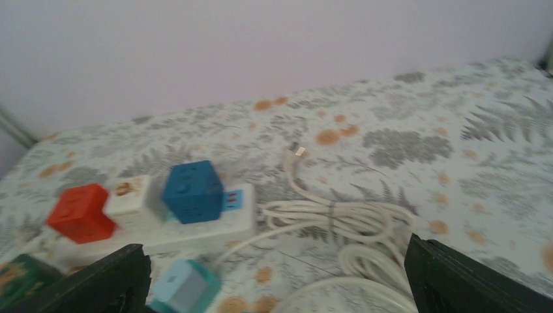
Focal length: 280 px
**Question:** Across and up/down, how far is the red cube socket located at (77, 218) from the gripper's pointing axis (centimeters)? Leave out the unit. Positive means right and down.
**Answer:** [-27.0, 15.5]

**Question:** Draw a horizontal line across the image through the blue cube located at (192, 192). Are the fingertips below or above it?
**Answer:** below

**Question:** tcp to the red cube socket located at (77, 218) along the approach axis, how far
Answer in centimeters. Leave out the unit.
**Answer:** 21.6

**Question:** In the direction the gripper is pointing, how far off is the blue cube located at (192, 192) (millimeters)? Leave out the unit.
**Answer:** 217

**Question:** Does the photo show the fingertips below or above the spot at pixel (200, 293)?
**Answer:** above

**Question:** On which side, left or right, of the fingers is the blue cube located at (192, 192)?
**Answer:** left

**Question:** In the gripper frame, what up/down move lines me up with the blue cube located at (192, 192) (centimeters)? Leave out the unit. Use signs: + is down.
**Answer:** 11.2

